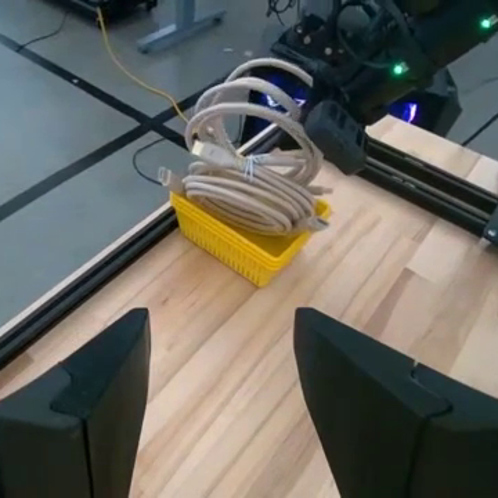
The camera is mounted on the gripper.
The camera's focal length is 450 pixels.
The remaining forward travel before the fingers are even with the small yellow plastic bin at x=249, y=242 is 13.9 inches.
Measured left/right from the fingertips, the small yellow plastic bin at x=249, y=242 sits 2.2 inches right.
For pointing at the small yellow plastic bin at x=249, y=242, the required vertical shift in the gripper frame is down.
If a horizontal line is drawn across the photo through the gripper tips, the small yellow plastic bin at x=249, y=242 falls above it.
